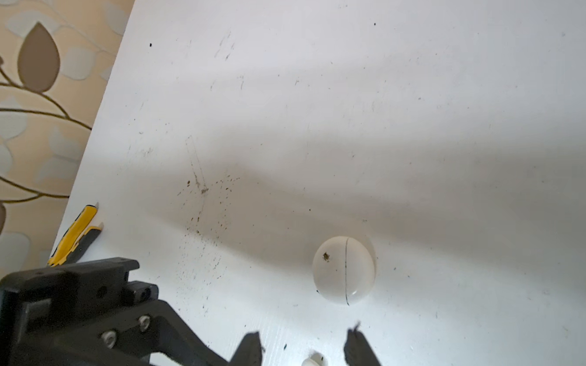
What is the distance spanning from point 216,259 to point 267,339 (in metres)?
0.097

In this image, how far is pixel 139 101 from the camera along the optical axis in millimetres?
484

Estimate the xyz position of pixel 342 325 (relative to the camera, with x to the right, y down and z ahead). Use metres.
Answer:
(0.040, 0.106, 0.233)

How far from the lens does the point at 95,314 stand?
0.148m

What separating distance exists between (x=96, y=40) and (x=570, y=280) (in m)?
0.775

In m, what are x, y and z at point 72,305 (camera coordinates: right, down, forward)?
(-0.101, 0.052, 0.139)

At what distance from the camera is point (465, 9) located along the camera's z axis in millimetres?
236

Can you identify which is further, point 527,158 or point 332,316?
point 332,316

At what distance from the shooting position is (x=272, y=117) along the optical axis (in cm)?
32.3

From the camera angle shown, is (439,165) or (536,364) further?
(439,165)

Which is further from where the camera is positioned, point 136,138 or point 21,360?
point 136,138

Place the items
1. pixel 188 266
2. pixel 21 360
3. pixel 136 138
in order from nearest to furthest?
pixel 21 360, pixel 188 266, pixel 136 138

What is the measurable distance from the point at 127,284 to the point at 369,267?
15.8 cm

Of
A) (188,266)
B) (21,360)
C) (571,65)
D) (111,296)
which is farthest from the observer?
(188,266)

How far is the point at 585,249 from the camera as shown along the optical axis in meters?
0.168

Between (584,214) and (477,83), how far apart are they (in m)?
0.107

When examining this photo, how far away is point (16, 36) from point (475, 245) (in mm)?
721

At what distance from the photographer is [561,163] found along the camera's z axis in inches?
7.17

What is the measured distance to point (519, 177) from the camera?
19.2cm

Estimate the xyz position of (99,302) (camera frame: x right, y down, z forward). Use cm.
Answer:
(-9.6, 5.6, 15.0)

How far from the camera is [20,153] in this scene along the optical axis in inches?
21.23

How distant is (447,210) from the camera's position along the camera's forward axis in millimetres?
211

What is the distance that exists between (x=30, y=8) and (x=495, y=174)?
2.382 ft
